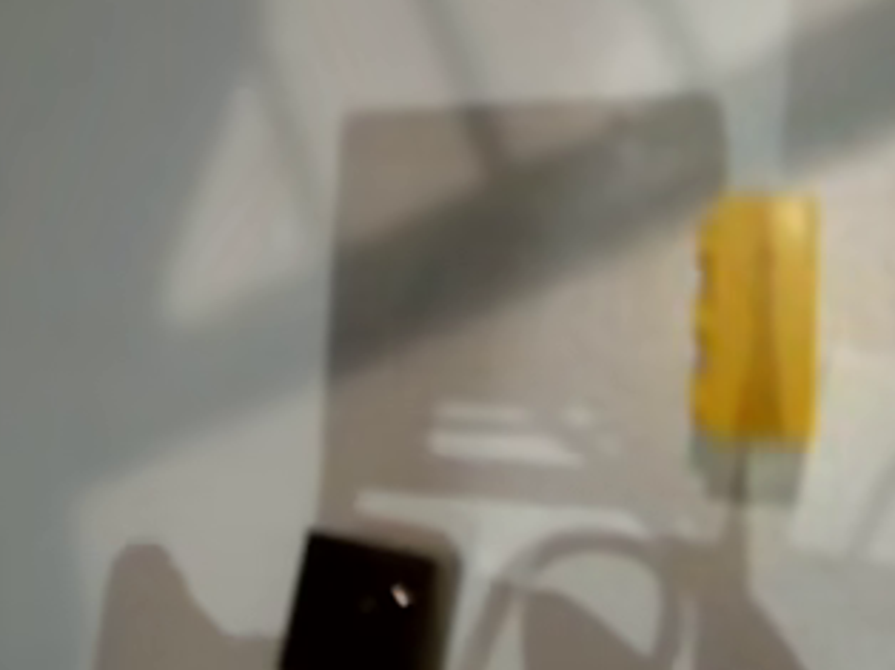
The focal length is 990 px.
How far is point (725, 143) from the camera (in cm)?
11.7
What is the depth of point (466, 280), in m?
0.125
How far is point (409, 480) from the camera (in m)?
0.123
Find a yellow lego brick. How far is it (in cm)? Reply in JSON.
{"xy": [779, 360], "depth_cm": 10.0}
